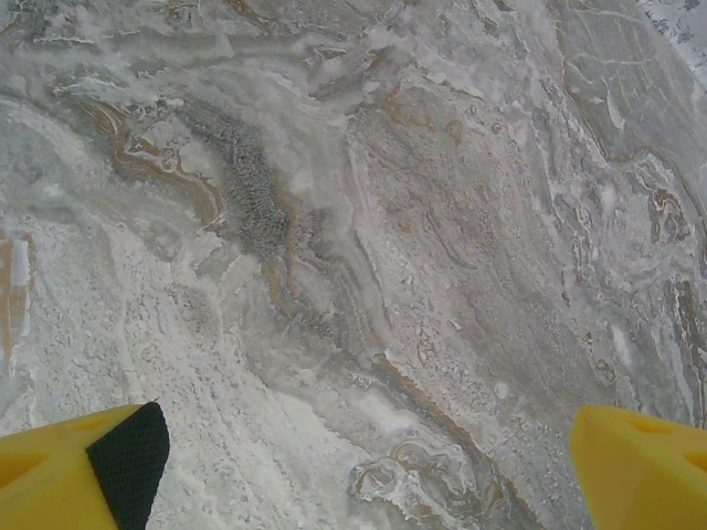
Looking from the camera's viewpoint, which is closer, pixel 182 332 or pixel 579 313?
pixel 182 332

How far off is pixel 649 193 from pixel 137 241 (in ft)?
1.211

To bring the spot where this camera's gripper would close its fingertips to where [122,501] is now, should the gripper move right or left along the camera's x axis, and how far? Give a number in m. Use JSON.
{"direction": "left", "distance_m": 0.045}

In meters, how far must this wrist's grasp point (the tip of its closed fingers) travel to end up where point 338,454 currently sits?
0.152

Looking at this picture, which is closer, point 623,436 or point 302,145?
point 623,436

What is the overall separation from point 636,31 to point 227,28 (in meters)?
0.336

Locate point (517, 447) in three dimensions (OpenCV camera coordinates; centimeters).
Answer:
(10.1, 11.6, 27.4)

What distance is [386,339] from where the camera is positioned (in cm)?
24.6

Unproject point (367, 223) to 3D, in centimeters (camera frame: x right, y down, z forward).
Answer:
(0.5, -2.4, 24.8)

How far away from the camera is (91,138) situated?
19.9 centimetres

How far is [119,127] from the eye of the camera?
0.204m

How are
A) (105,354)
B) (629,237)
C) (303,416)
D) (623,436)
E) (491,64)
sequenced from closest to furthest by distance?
(623,436)
(105,354)
(303,416)
(491,64)
(629,237)

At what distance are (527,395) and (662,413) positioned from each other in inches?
5.28

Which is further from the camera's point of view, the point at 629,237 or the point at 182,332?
the point at 629,237

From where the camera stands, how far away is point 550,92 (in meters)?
0.313

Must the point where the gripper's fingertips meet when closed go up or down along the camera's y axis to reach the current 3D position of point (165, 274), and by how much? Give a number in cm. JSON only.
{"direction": "up", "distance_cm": 3.1}

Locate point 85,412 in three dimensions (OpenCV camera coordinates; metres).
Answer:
(-0.120, 0.064, 0.188)

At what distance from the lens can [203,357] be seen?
8.23 inches

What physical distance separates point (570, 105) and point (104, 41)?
0.991 feet

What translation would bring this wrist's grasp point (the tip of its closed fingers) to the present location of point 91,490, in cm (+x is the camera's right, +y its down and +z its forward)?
(-4.5, 0.2, -2.3)

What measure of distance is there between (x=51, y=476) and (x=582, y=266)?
12.72 inches

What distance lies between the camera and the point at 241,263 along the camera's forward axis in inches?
8.66

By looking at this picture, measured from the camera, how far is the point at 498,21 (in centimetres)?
30.0

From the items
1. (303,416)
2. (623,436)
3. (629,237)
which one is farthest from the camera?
(629,237)

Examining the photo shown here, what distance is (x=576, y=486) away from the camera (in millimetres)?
290

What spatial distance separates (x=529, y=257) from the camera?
0.292m

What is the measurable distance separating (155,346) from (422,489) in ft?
0.545
